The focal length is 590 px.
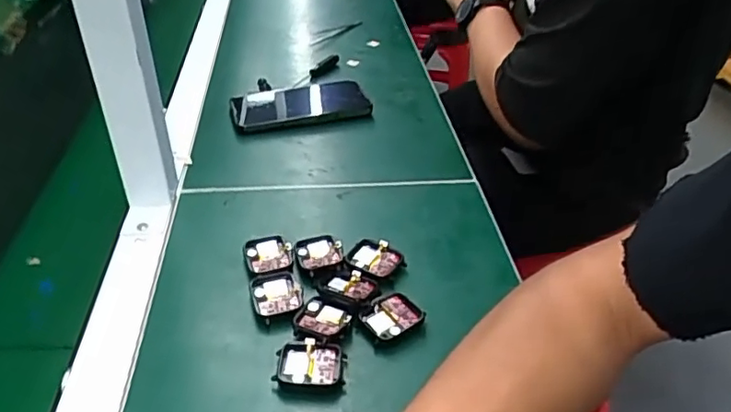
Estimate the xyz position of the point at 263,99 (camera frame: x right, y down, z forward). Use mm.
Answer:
(-133, -139, 764)

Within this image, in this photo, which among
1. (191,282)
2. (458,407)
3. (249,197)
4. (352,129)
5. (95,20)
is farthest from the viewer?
(352,129)

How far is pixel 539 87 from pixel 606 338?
409 millimetres

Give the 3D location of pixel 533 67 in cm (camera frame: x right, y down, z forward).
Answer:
(19.9, -16.4, 70.0)

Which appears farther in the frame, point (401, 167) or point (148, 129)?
point (401, 167)

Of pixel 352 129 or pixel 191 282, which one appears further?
pixel 352 129

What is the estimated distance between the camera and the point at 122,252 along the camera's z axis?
1.687 feet

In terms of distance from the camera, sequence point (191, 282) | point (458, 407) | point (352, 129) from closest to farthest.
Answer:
point (458, 407), point (191, 282), point (352, 129)

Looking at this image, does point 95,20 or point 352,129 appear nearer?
point 95,20

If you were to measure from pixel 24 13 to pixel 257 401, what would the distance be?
169.6cm

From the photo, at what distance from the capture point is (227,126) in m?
0.711

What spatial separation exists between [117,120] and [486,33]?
0.533m

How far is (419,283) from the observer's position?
0.486 m

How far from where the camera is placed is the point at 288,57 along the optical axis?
96.6 cm

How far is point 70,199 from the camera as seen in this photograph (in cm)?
52.8

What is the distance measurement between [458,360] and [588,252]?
12.8cm

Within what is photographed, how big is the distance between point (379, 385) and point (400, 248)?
13.7 centimetres

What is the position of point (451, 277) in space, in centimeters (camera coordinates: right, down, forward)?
(7.2, 6.0, 49.8)

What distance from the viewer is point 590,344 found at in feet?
1.200

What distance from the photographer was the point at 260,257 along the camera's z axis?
0.499 m

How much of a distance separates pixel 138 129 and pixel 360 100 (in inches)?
12.72

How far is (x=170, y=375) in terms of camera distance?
16.31 inches

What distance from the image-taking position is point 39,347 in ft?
1.403
